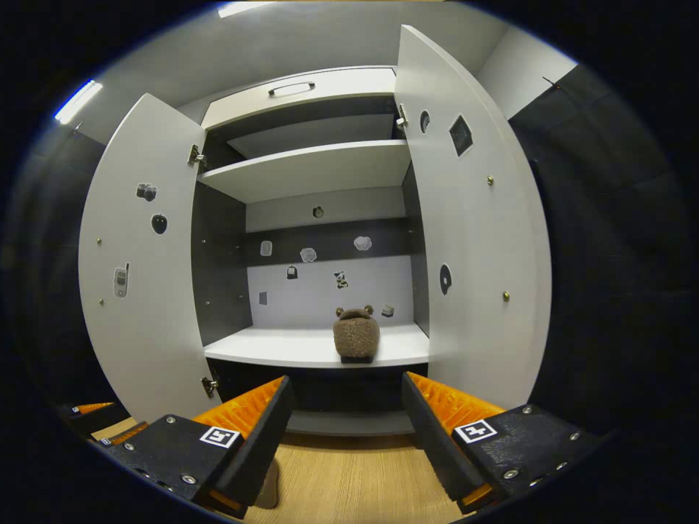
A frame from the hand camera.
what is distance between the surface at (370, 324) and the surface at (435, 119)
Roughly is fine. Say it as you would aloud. Thirty-five centimetres.
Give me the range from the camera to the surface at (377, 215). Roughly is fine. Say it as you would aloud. Sixty-five centimetres.
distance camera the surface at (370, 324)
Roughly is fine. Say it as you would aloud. Thirty-six centimetres.
